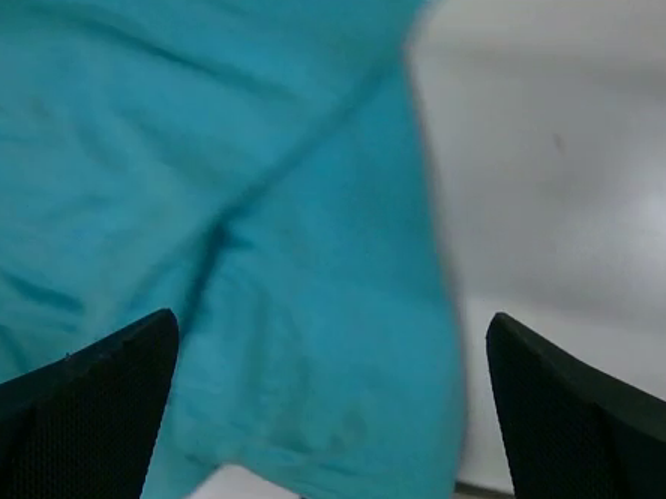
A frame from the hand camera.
more distant of point (x=506, y=319) / point (x=189, y=321) - point (x=189, y=321)
point (x=561, y=256) camera depth - 23.6cm
point (x=560, y=89) depth from viewpoint - 20.3cm
